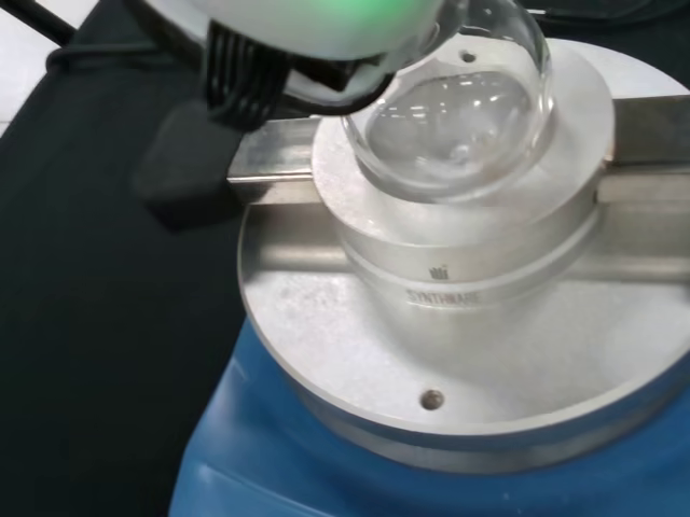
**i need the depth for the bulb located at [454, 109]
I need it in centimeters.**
16 cm

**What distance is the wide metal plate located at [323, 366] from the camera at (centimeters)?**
18 cm

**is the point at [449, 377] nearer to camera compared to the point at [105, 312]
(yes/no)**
yes

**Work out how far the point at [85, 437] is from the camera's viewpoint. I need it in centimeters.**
31 cm

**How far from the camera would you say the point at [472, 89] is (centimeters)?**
16 cm

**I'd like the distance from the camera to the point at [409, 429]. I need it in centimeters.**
16 cm

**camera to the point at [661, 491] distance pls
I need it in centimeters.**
17 cm

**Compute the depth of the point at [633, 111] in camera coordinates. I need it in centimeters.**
17 cm

